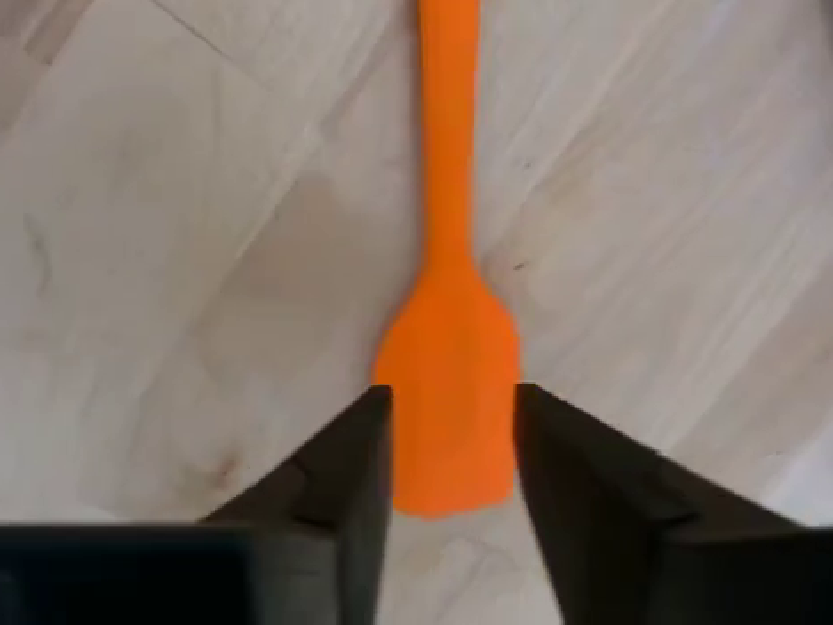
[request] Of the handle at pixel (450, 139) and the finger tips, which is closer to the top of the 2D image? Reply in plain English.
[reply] The handle at pixel (450, 139) is closer to the top edge than the finger tips.
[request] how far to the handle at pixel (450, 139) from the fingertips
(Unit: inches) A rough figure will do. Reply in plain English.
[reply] Around 2 inches, I'd say.
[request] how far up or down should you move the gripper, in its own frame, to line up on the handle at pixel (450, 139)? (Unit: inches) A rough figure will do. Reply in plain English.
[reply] The gripper should go 2 inches up.
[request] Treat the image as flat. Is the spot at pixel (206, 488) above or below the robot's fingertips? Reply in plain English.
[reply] In the image, the spot at pixel (206, 488) is below the robot's fingertips.
